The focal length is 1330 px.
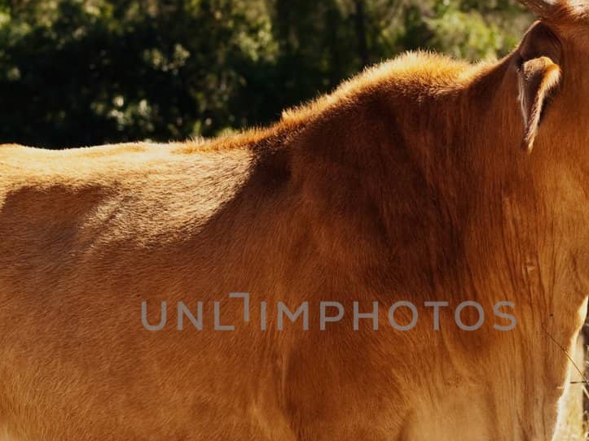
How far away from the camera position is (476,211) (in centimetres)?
415

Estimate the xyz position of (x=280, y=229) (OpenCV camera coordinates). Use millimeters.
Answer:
(-43, 27, 4159)

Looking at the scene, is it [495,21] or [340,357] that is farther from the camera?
[495,21]

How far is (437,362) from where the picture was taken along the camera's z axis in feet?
12.9

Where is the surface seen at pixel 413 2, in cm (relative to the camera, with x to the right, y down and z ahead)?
(219, -400, 2466)

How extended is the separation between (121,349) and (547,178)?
57.5 inches

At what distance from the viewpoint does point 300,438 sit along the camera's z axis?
13.0 feet

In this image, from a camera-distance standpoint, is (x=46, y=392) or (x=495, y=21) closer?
(x=46, y=392)

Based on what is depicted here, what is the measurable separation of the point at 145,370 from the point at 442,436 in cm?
99

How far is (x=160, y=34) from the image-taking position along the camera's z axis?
84.7 feet

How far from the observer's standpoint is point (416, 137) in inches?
166

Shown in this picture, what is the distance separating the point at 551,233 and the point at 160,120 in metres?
21.7

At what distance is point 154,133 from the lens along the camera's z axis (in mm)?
25193

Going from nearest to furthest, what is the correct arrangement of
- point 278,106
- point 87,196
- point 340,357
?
point 340,357 → point 87,196 → point 278,106

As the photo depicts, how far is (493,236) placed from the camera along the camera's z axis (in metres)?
4.13

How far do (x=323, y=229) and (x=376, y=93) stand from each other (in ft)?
1.85

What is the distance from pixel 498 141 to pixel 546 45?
352 mm

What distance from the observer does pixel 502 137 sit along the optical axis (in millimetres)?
4087

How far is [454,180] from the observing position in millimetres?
4152

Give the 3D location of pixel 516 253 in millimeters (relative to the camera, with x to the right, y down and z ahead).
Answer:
(688, 102, 4113)

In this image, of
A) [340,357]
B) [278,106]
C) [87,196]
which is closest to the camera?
[340,357]

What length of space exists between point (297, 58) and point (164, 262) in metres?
20.6

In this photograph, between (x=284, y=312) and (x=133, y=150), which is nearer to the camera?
(x=284, y=312)
